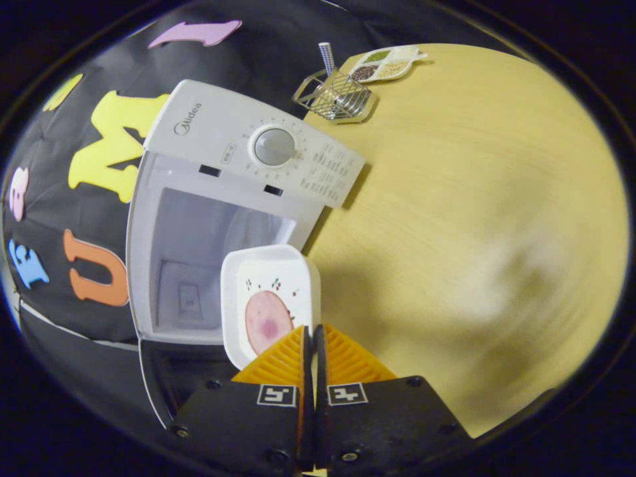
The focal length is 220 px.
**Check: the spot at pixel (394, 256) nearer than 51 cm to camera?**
Yes.

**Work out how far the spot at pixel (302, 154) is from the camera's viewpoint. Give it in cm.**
That's 20.1 cm.

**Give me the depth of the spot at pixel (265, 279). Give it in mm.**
The camera is 201 mm from the spot at pixel (265, 279).

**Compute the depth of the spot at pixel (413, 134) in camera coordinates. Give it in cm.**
Looks like 21.7 cm.

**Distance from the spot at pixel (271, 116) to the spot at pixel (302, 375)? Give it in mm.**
I'd say 222 mm.

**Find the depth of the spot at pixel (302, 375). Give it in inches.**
Roughly 3.1 in.

